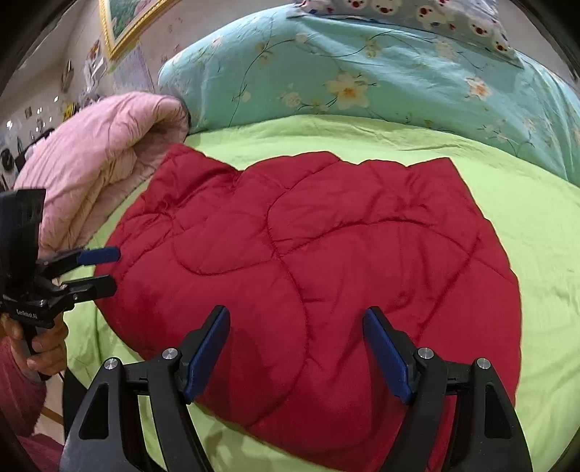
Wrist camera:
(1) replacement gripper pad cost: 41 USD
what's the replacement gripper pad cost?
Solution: The replacement gripper pad costs 41 USD.
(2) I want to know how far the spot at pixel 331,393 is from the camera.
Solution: ~10.1 cm
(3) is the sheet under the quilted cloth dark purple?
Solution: no, it's light green
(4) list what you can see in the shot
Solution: A bed with a pale green sheet, a red quilted cloth, a teal floral cover, a patterned pillow, a pink bundled blanket, part of a picture frame, a hand and black gripper parts.
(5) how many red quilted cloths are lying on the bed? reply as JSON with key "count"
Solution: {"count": 1}
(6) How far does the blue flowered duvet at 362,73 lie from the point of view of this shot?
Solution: ~36.4 cm
